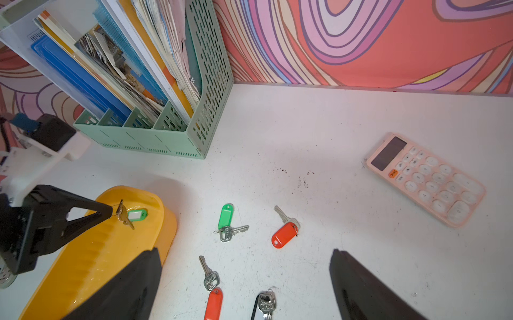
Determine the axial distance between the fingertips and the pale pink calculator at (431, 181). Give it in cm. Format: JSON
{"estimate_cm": 17.7}

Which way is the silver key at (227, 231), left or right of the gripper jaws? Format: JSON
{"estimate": "left"}

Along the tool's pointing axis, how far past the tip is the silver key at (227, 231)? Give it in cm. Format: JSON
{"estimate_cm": 17.1}

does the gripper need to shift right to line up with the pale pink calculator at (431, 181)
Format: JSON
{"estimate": true}

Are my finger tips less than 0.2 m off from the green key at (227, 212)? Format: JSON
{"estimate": false}

